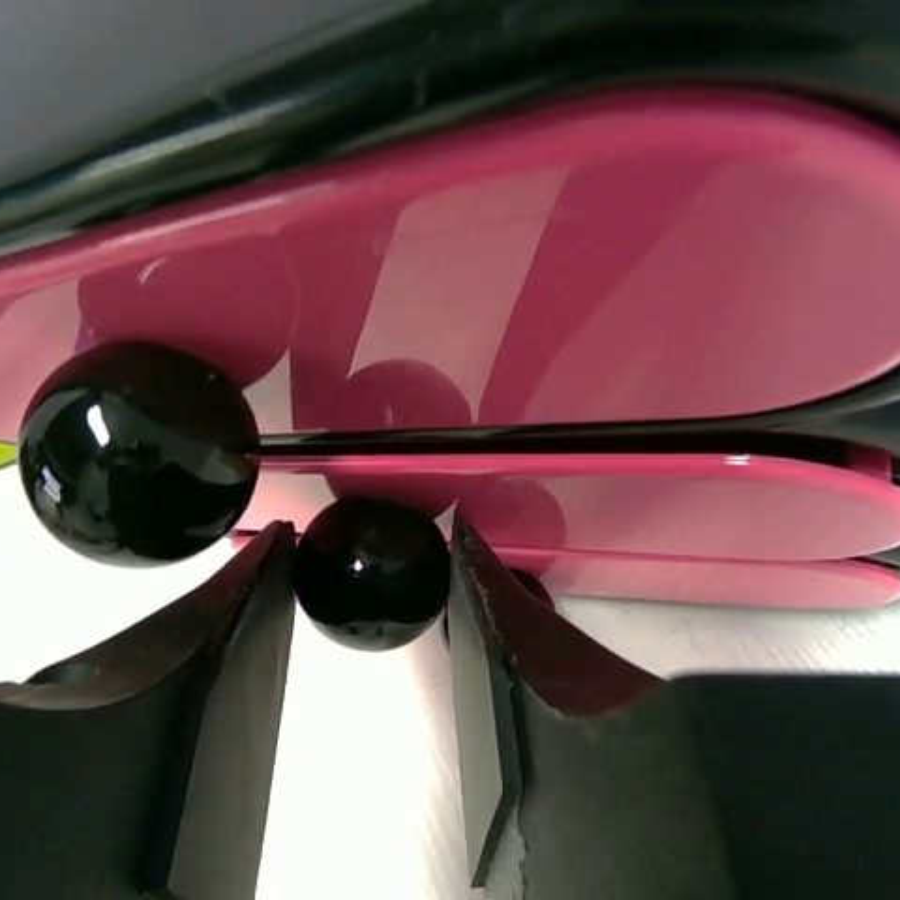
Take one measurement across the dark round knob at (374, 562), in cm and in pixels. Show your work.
Actual size ≈ 2.9 cm
Edges: (353, 648), (390, 499)
Apparent size = √((390 - 353)² + (648 - 499)²) = 154 px
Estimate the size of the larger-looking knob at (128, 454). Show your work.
Actual size ≈ 3.0 cm
Edges: (19, 454), (257, 454)
Apparent size = 257 - 19 = 238 px
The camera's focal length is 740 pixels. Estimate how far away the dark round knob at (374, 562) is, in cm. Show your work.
Distance = focal length × actual size / apparent size = 740 × 2.9 / 154 = 13.9 cm
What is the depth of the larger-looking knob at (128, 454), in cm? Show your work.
Distance = focal length × actual size / apparent size = 740 × 3.0 / 238 = 9.3 cm
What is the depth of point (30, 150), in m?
0.07
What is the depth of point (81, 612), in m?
0.33
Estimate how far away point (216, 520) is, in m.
0.10
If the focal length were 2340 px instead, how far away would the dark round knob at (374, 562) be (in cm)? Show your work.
Distance = focal length × actual size / apparent size = 2340 × 2.9 / 154 = 44.1 cm
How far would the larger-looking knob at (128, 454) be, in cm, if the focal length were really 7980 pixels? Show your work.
Distance = focal length × actual size / apparent size = 7980 × 3.0 / 238 = 100.6 cm
